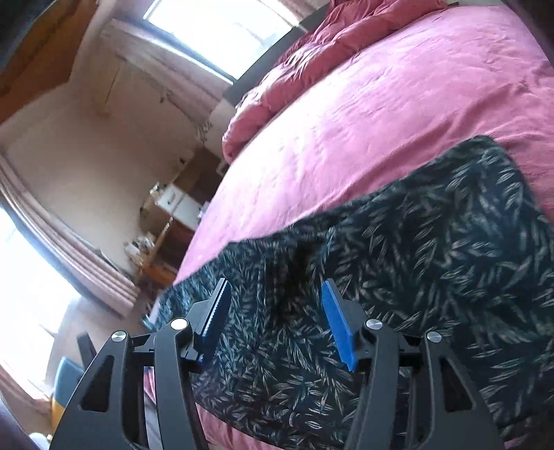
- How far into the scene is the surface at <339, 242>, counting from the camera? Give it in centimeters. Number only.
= 16
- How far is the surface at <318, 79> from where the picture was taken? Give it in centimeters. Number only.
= 81
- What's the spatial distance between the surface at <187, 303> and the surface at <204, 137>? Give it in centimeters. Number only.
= 203
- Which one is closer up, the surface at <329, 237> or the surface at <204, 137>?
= surface at <329, 237>
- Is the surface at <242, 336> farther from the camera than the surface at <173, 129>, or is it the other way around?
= surface at <173, 129>
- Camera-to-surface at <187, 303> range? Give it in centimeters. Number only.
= 33
